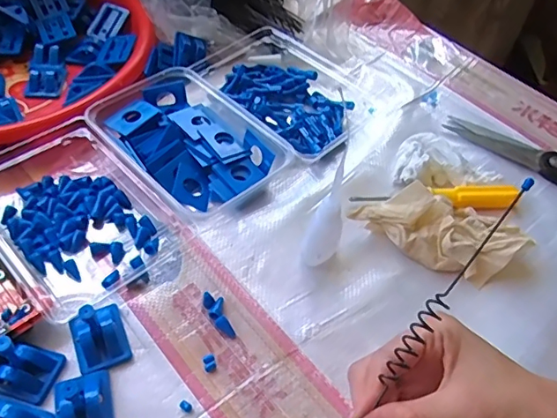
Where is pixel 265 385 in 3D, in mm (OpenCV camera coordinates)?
(-8, 117, 339)

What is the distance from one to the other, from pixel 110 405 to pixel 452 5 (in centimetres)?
147.3

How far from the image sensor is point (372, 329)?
37.1cm

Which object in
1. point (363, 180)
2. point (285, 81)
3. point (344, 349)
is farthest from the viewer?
point (285, 81)

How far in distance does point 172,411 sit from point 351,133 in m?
0.306

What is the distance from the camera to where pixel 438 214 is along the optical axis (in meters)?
0.411

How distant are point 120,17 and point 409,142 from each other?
35.5 cm

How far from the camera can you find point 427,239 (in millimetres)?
398

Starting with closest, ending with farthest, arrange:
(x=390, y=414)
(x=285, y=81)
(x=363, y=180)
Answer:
(x=390, y=414), (x=363, y=180), (x=285, y=81)

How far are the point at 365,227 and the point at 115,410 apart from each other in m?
0.232

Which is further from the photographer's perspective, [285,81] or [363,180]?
[285,81]

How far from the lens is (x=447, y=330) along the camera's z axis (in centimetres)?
29.4

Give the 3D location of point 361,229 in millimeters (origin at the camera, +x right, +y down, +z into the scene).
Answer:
(70, 17, 431)

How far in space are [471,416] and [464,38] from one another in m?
1.483

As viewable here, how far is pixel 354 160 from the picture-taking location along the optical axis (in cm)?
48.3

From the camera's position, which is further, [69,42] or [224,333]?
[69,42]

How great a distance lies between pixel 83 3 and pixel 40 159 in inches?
8.91

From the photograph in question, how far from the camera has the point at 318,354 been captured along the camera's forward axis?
35.4cm

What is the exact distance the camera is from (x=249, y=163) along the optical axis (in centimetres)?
45.1

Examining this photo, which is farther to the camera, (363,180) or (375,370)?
(363,180)

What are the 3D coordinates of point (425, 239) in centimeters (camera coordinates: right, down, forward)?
(11.5, 2.4, 39.8)

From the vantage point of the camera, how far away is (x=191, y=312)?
0.370 metres

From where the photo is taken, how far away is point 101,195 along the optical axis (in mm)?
427
